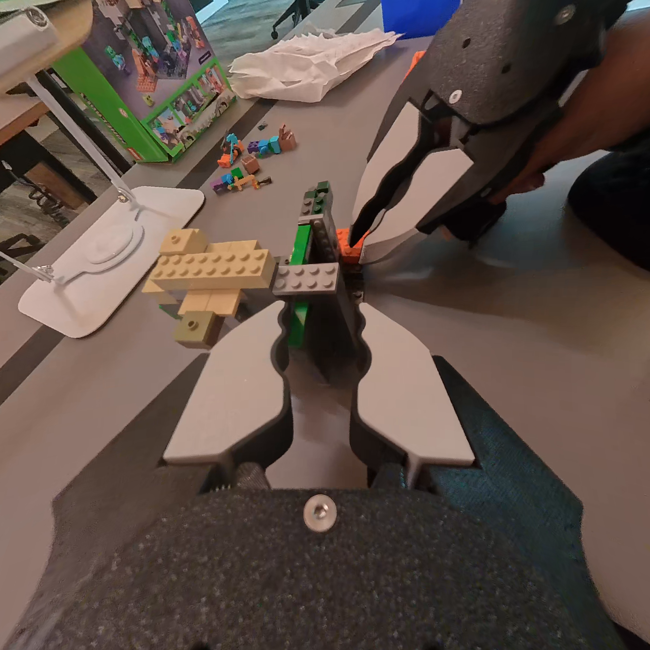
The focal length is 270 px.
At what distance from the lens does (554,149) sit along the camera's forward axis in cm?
14.6

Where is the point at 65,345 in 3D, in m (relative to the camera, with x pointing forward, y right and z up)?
(0.281, -0.267, -0.021)

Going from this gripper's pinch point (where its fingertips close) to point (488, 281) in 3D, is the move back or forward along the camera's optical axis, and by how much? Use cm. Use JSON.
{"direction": "forward", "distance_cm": 5.8}

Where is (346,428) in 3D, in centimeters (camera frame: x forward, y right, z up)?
(17.6, 1.4, -6.7)

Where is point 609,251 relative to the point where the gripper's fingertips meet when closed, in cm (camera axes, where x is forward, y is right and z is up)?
(4.7, 20.0, 4.2)

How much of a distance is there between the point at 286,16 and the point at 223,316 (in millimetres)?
4062

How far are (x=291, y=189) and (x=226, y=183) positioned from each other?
91mm

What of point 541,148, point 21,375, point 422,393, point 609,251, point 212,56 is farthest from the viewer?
point 212,56

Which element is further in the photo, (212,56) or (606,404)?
(212,56)

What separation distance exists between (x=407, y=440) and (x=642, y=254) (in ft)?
0.74

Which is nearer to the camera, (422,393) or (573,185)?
(422,393)

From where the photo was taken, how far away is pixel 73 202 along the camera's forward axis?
200.3 centimetres

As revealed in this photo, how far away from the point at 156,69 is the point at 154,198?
0.590 feet

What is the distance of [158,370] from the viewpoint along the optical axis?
0.24 metres

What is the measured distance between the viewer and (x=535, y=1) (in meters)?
0.11

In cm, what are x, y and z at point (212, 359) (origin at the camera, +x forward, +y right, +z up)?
(9.0, -3.7, -1.1)

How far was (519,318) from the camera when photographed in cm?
18.4

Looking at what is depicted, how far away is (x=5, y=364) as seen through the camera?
0.29 metres

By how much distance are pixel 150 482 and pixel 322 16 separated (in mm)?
965

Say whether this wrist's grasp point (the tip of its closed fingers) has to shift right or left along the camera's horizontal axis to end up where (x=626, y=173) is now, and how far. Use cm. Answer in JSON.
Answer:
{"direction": "right", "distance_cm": 21.6}

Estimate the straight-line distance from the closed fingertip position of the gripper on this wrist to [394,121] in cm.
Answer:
13.1

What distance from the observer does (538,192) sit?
0.753ft

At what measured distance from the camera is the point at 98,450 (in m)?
0.21

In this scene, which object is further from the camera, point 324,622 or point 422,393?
point 422,393

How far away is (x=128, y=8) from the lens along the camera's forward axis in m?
0.34

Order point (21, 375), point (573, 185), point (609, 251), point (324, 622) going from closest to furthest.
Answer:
point (324, 622) → point (609, 251) → point (573, 185) → point (21, 375)

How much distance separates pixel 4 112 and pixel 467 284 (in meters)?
1.87
